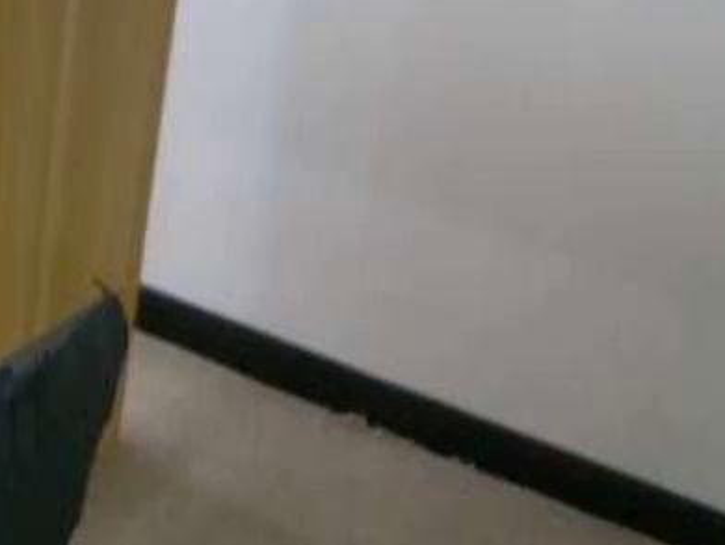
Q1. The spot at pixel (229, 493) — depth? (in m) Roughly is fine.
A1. 0.90 metres

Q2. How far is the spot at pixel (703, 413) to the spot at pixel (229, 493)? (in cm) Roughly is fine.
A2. 55 centimetres

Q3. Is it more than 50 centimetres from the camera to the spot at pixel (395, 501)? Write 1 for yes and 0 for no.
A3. 1

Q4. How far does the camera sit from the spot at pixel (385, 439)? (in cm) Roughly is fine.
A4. 110 centimetres

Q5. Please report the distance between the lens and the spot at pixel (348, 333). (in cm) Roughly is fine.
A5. 113 centimetres

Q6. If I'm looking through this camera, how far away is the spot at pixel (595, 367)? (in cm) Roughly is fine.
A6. 106 centimetres

